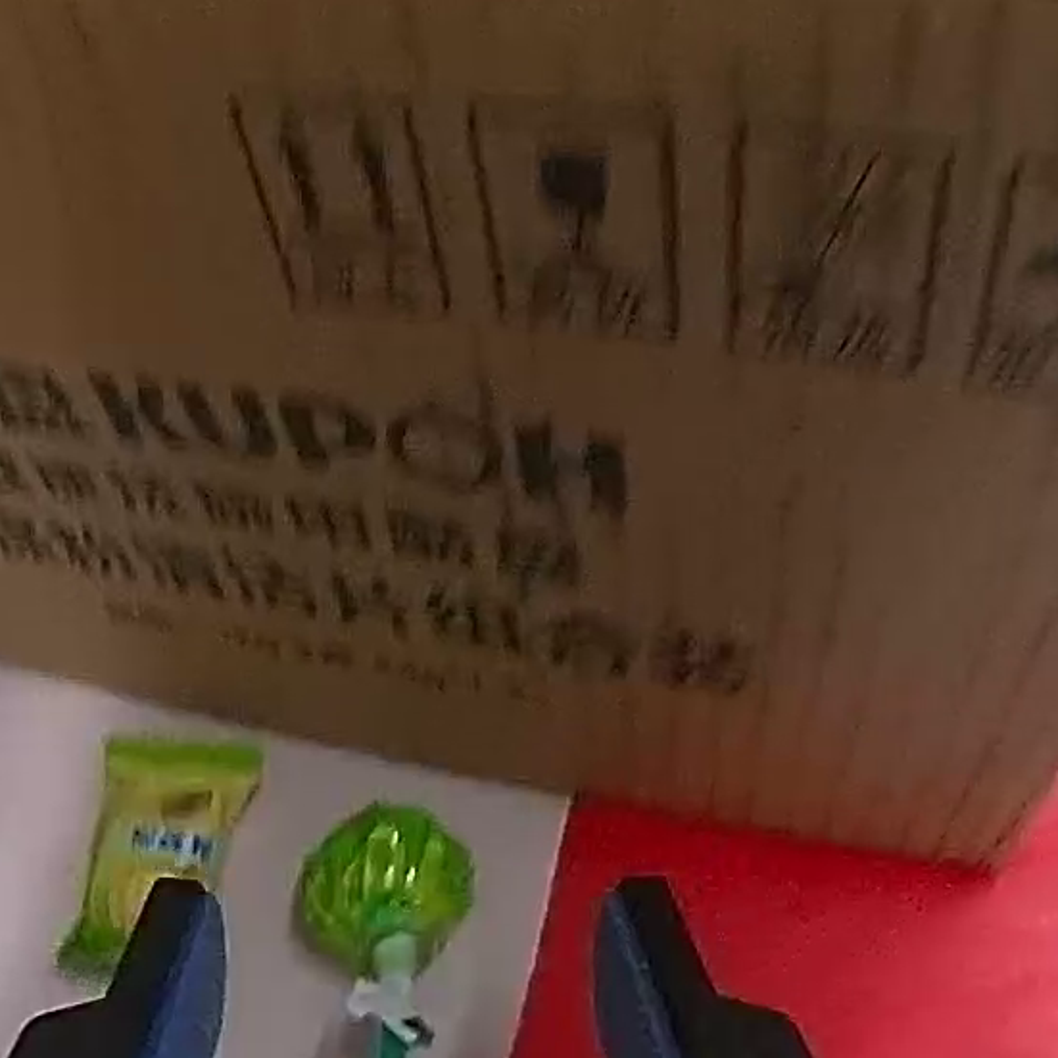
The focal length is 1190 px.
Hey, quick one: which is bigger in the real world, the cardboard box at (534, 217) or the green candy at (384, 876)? the cardboard box
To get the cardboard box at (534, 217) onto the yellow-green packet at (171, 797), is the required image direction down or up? down
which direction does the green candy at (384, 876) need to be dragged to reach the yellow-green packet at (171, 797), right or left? left
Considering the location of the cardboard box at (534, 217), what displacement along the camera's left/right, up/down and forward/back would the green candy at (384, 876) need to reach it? 1.4 cm to the right, 7.3 cm up, 7.4 cm back
